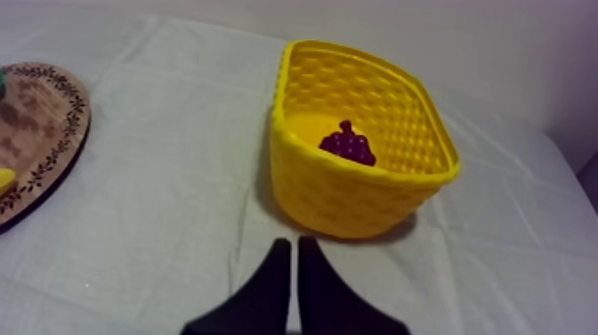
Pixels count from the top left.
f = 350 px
### farther from camera: the dark purple grapes near (349, 143) than the basket near (338, 196)? Yes or no?
yes

### Q: distance between the point at (262, 75) and the dark purple grapes near (349, 143)?
Close to 8.2 inches.

### At what distance from the camera does the point at (404, 83) appear?
Its depth is about 16.6 inches.

### When you look at this picture and think about how far things are from the camera, which would you say is nearer, the point at (262, 75) or the point at (120, 257)?
It's the point at (120, 257).

### Guess how far the point at (85, 85) is from the lens.
Estimated at 15.2 inches.

### Depth to the point at (404, 37), please.
24.4 inches.

